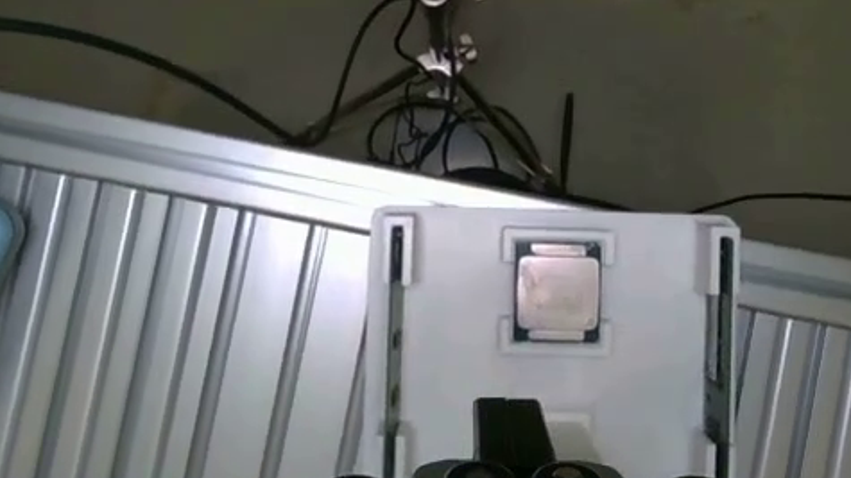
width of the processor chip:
42 mm
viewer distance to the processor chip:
362 mm
